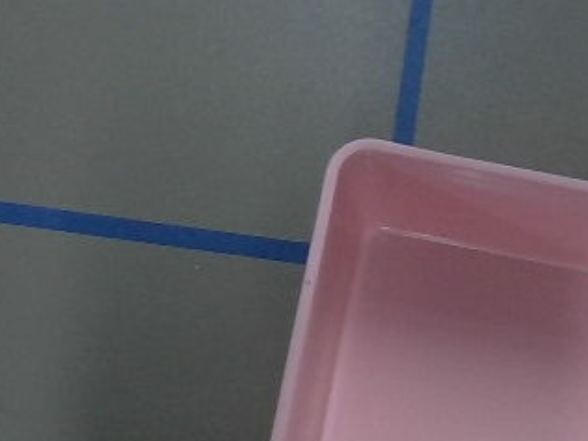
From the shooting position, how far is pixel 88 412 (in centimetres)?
39.7

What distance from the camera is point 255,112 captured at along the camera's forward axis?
418 millimetres

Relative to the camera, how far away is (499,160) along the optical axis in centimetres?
40.2

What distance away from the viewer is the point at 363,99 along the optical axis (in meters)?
0.41

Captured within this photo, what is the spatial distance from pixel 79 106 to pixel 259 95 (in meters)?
0.09

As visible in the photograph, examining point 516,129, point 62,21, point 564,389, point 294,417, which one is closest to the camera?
point 294,417

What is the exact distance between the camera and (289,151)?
1.355ft

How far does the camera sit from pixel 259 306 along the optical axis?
39.9 cm

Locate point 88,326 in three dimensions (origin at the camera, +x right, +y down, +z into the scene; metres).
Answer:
(-0.094, 0.049, 0.405)

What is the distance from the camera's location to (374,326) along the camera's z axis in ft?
1.27

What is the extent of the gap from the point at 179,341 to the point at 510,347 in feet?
0.50

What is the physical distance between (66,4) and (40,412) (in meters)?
0.20

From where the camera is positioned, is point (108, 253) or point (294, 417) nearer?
point (294, 417)

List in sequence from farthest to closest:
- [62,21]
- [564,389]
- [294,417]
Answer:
[62,21]
[564,389]
[294,417]

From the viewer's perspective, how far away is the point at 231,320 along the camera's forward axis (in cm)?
39.9

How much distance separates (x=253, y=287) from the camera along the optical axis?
1.315 ft

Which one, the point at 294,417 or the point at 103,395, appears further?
the point at 103,395

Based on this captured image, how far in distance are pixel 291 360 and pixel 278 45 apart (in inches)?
7.41

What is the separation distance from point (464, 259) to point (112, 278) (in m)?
0.16

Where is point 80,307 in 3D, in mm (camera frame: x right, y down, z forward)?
(-98, 41, 407)

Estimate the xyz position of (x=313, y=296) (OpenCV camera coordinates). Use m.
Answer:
(0.007, 0.026, 0.294)

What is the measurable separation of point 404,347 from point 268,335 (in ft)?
0.20

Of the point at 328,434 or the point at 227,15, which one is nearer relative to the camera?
the point at 328,434
